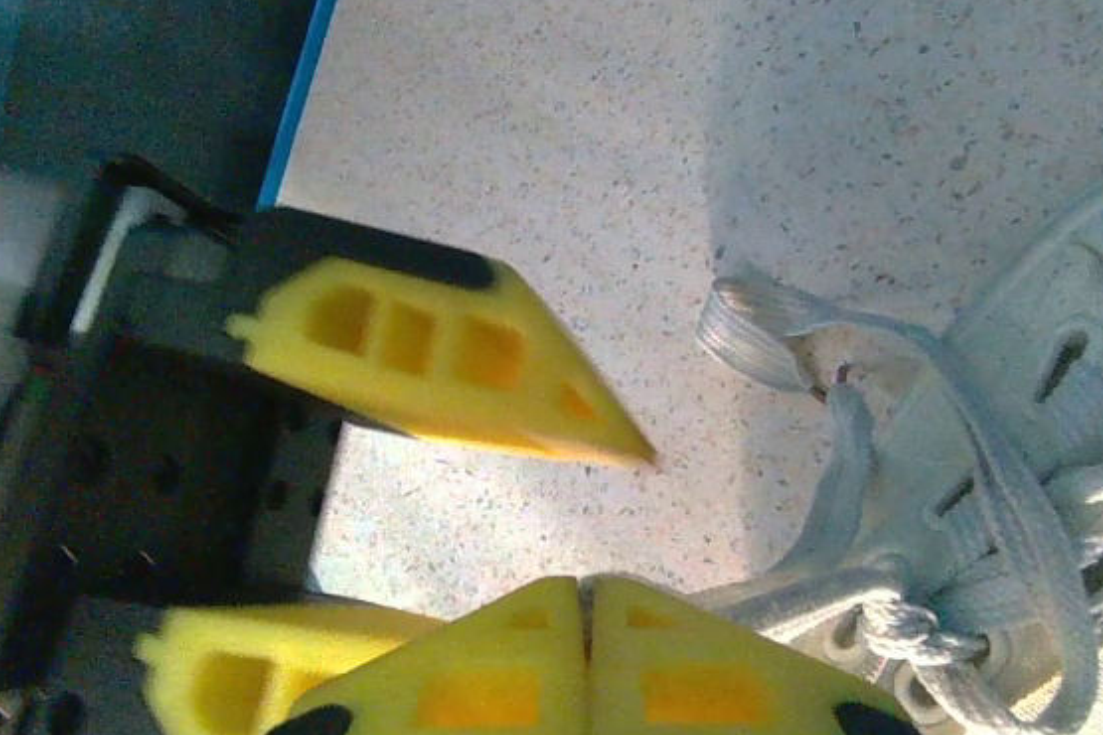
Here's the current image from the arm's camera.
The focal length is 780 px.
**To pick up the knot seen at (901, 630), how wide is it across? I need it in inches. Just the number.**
0.4

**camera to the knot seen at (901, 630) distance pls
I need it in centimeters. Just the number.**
14.3

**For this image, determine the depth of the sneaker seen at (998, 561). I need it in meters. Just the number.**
0.144

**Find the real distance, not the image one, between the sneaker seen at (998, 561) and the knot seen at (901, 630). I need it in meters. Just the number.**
0.023

